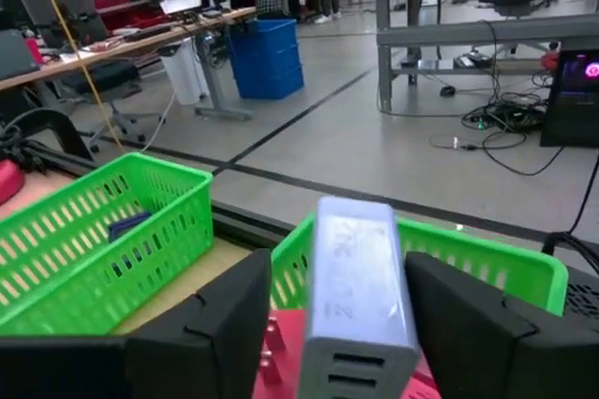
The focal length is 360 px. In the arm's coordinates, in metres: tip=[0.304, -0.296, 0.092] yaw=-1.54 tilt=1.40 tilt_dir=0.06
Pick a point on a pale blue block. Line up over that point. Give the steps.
Pale blue block: pixel (355, 282)
Spot straight below the gripper: (335, 263)
Error right in the picture ≈ 0.004 m
Error up in the picture ≈ -0.020 m
Picture right, in the arm's axes = (cos(yaw), sin(yaw)) = (cos(-1.54), sin(-1.54)) = (0.031, -1.000)
Picture up, in the arm's axes = (-sin(yaw), cos(yaw)) = (1.000, 0.031)
Move = error right × picture right + error up × picture up = 0.004 × (0.031, -1.000) + (-0.020) × (1.000, 0.031) = (-0.020, -0.005) m
New position = tip + move = (0.304, -0.296) + (-0.020, -0.005) = (0.284, -0.301) m
Distance to move = √((-0.020)² + (-0.005)²) = 0.021 m
Lined up to begin with (within 0.02 m)? 0.021 ≥ 0.02, so no
